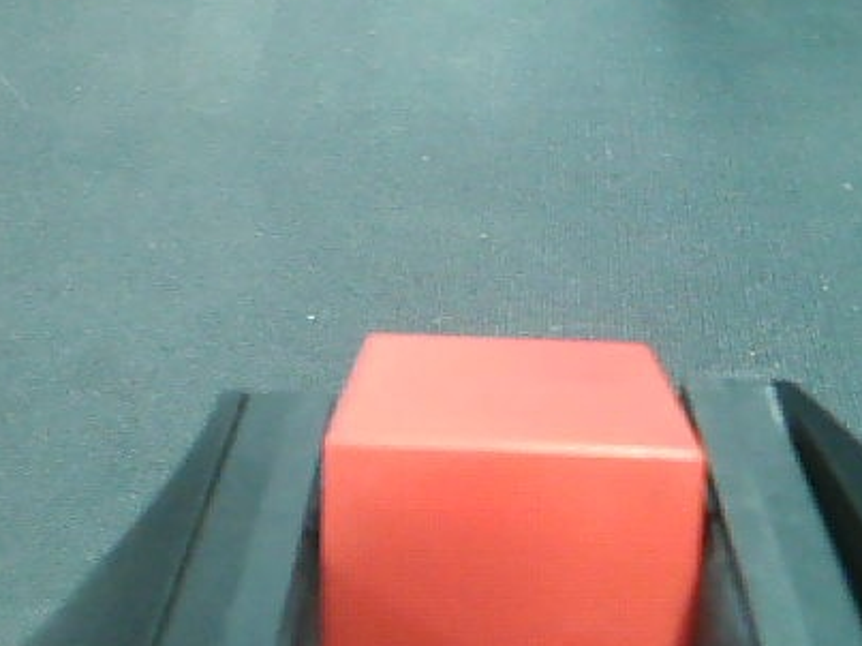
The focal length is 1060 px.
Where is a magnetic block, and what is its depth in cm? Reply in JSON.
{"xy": [516, 484], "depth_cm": 8.9}
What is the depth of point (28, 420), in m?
0.390
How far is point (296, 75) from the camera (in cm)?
57.0
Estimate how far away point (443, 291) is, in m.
0.445
